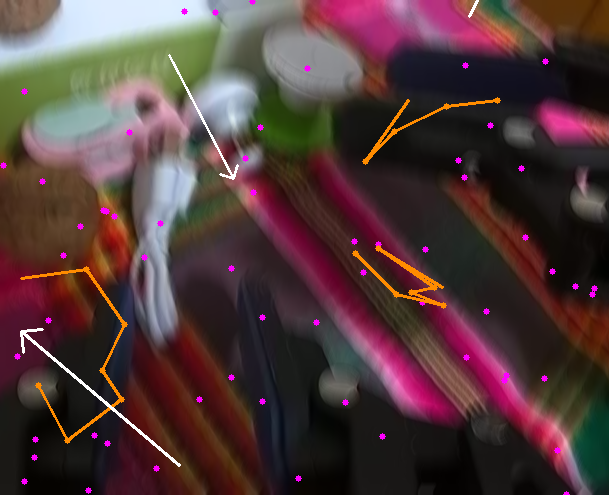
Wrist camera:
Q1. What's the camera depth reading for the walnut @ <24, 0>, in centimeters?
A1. About 14.2 cm.

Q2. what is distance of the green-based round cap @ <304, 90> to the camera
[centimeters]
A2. About 14.5 cm.

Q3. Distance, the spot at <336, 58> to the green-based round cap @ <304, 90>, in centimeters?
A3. About 2.2 cm.

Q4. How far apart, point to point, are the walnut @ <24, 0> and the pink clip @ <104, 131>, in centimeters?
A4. About 7.2 cm.

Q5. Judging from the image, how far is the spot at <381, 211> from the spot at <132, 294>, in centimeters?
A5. About 9.5 cm.

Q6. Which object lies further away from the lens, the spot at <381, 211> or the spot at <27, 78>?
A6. The spot at <381, 211>.

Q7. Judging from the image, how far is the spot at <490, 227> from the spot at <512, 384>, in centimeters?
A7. About 6.2 cm.

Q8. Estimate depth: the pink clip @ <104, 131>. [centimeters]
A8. About 12.6 cm.

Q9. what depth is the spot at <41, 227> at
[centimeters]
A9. About 10.8 cm.

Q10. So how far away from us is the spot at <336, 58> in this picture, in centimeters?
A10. About 15.7 cm.

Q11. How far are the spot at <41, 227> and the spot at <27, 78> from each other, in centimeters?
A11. About 4.3 cm.

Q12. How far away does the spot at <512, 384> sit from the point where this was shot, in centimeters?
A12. About 15.6 cm.

